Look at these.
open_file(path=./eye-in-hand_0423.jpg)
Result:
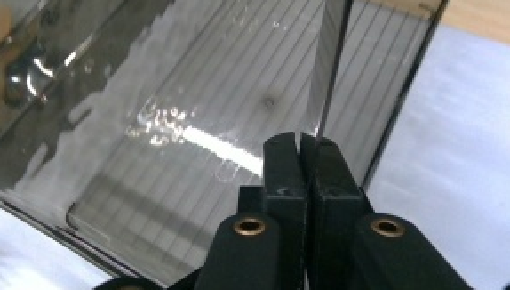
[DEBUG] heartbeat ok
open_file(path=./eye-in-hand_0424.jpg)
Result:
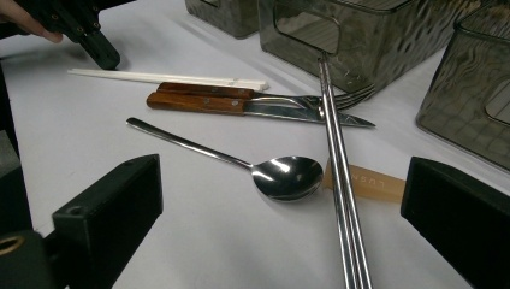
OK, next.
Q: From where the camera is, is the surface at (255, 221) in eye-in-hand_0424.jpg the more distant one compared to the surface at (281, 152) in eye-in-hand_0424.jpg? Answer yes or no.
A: No
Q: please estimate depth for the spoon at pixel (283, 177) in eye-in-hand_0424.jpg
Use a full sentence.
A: Seen from the camera, the spoon at pixel (283, 177) in eye-in-hand_0424.jpg lies at a depth of 16.4 cm.
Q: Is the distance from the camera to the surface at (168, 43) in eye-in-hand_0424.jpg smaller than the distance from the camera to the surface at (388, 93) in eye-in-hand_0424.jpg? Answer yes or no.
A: No
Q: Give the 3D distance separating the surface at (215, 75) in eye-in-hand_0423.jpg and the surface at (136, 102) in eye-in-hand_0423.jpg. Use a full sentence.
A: The surface at (215, 75) in eye-in-hand_0423.jpg and the surface at (136, 102) in eye-in-hand_0423.jpg are 5.7 cm apart.
